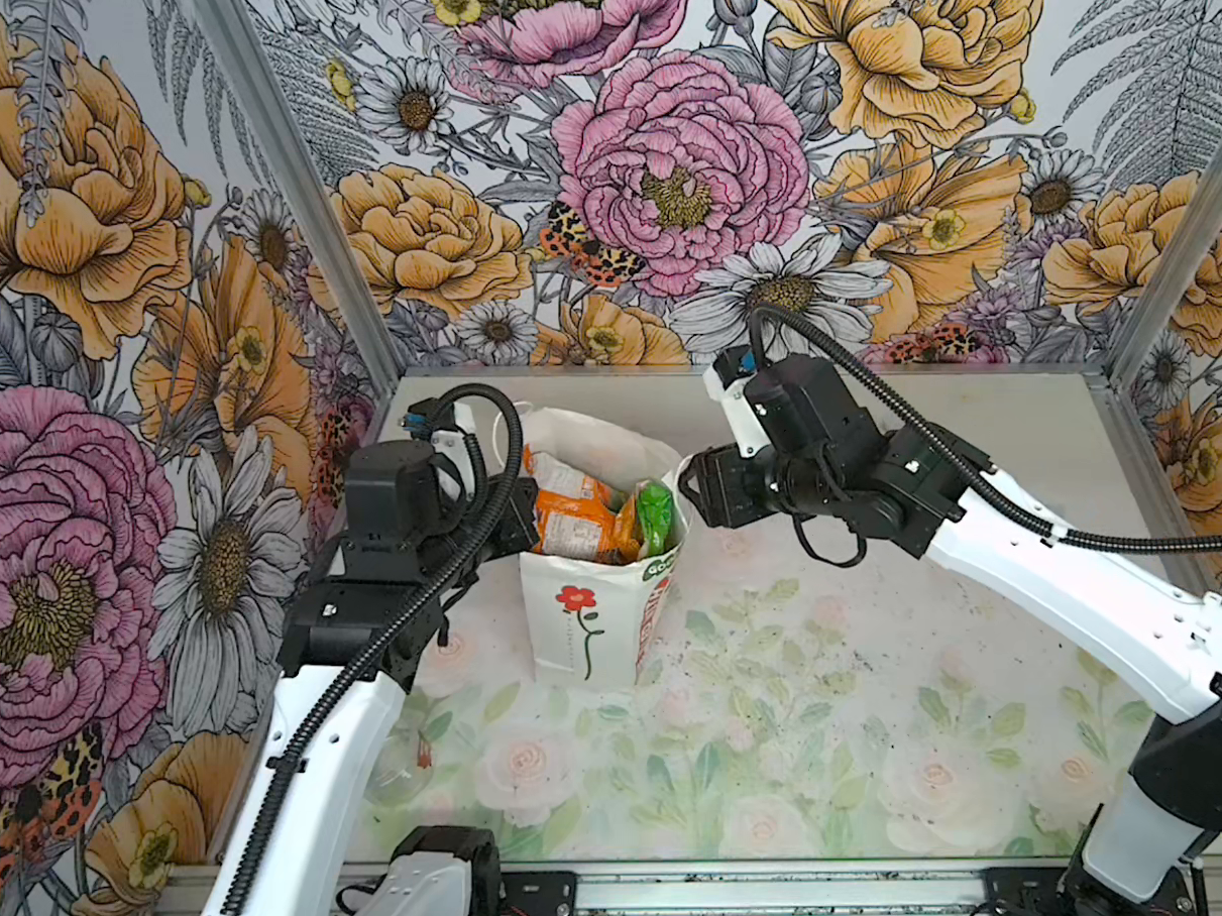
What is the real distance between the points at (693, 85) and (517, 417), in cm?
56.1
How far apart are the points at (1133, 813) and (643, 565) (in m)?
0.437
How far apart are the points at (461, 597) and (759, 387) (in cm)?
30.8
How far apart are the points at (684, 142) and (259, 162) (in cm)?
51.3
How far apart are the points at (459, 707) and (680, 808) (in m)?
0.280
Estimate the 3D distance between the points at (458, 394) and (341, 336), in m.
0.642
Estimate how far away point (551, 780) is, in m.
0.833
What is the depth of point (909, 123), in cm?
96.2
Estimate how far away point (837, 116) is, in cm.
95.7
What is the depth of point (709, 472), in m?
0.639
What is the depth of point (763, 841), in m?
0.799
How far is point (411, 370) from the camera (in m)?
1.246
